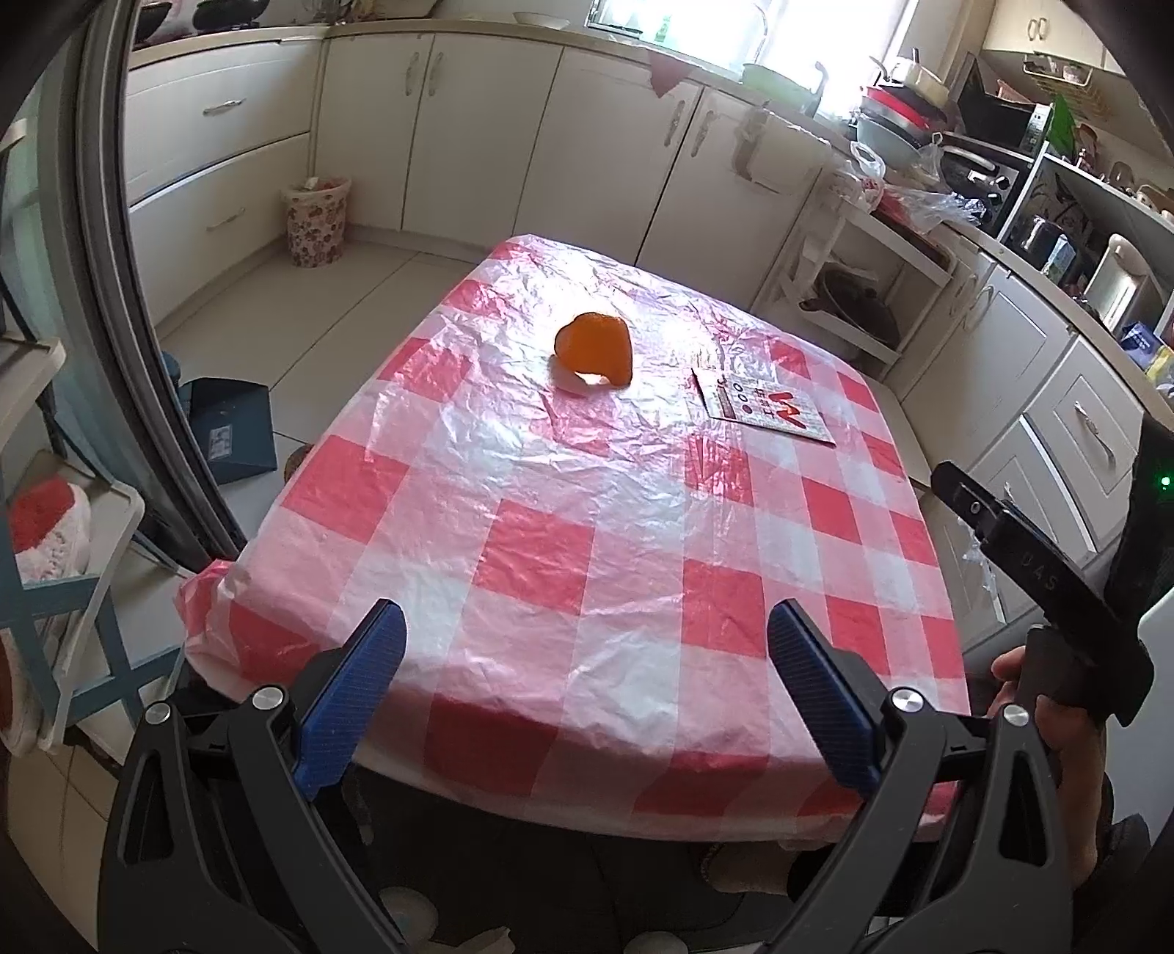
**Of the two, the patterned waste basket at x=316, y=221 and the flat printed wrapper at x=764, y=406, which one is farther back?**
the patterned waste basket

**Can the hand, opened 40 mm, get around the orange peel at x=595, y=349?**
no

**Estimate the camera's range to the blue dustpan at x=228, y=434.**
664 mm

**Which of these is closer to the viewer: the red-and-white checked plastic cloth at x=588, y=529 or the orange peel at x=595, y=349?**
the red-and-white checked plastic cloth

